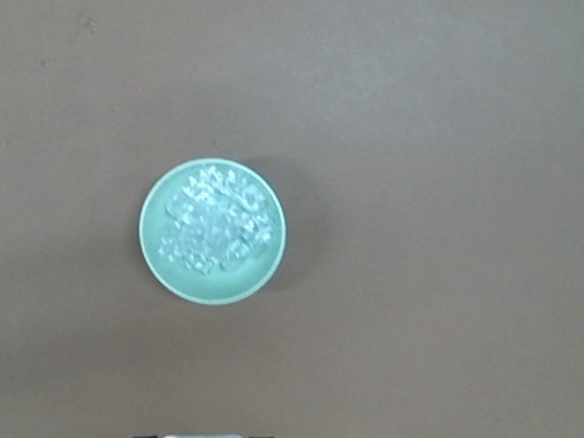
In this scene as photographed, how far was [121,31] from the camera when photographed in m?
0.603

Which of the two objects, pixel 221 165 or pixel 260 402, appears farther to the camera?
pixel 260 402

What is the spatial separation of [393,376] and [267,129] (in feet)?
0.920

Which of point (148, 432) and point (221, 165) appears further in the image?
point (148, 432)

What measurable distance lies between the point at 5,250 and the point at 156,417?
0.233 m

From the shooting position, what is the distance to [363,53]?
0.611 meters

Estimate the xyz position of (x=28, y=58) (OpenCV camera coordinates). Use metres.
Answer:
(-0.257, -0.158, 0.604)

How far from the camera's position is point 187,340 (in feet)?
2.104

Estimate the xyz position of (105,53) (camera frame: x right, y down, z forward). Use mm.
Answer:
(-181, -161, 605)

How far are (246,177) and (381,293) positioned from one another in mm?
181

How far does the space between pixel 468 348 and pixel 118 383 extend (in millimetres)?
361

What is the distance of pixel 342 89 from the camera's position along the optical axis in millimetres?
615

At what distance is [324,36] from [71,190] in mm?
290

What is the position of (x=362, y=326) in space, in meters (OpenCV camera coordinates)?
(0.070, 0.108, 0.643)

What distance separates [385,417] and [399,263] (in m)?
0.162

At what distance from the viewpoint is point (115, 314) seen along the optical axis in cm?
63.6

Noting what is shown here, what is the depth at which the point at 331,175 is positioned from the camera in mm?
624

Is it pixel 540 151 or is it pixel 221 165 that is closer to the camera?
pixel 221 165

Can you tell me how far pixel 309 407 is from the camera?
0.653 metres

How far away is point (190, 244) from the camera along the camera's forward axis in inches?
23.72

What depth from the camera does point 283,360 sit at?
64.6cm
